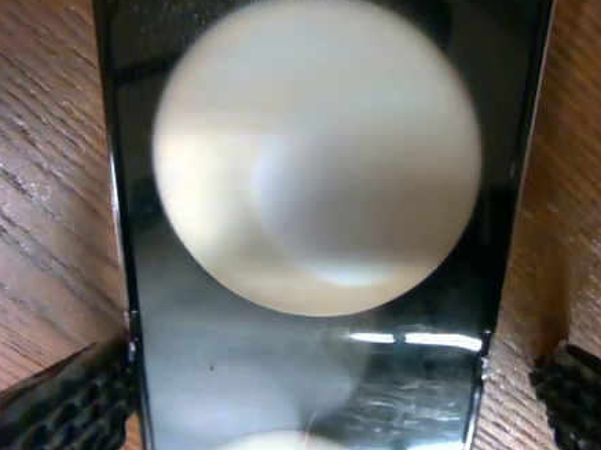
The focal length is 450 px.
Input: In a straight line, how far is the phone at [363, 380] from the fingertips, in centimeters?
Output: 0.8
